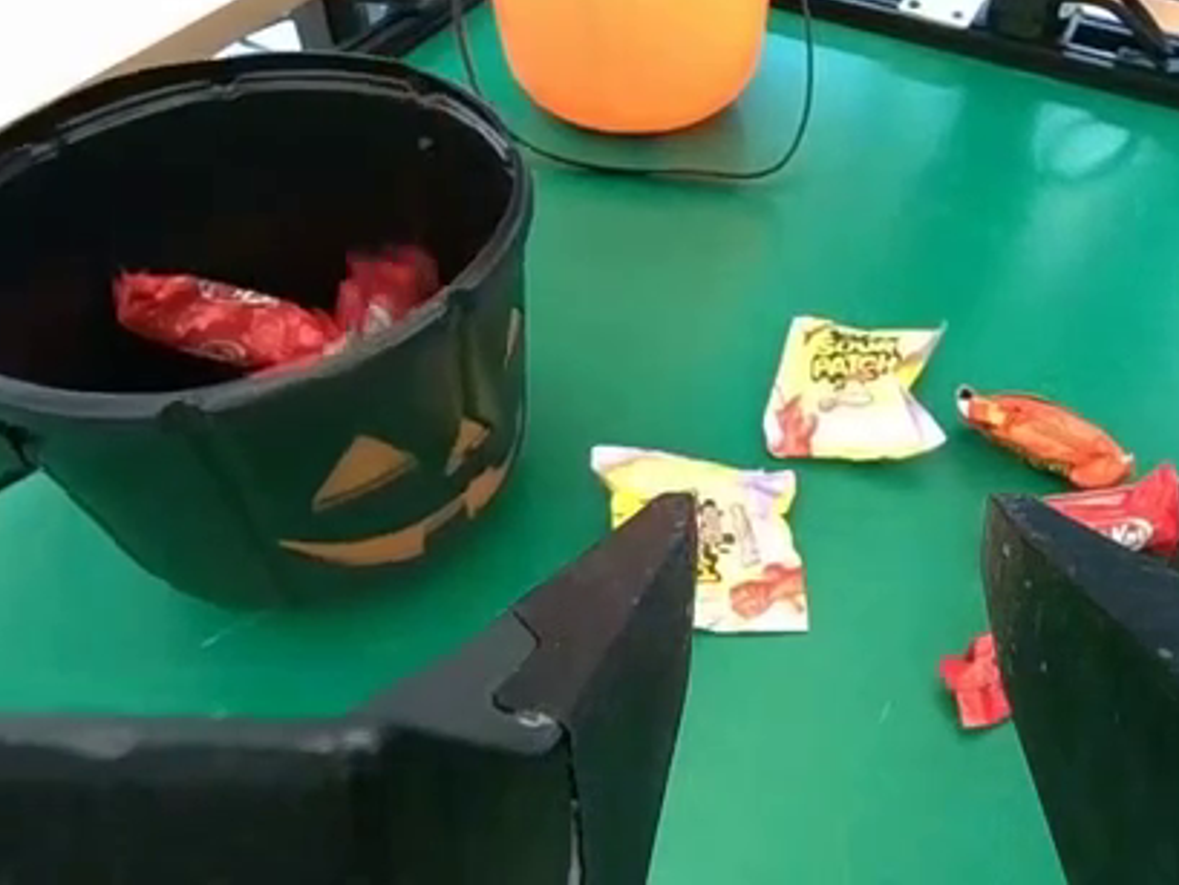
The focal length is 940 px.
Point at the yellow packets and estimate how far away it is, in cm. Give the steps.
Location: (722, 540)
Edges: (700, 459), (700, 629)
Size in the image = 629 - 459 = 170 px
Actual size ~ 6.3 cm
Distance from the camera = focal length * actual size / size in the image = 940 * 6.3 / 170 = 34.8 cm
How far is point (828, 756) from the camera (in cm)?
30.5
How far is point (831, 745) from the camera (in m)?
0.307
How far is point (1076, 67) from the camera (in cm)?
61.0
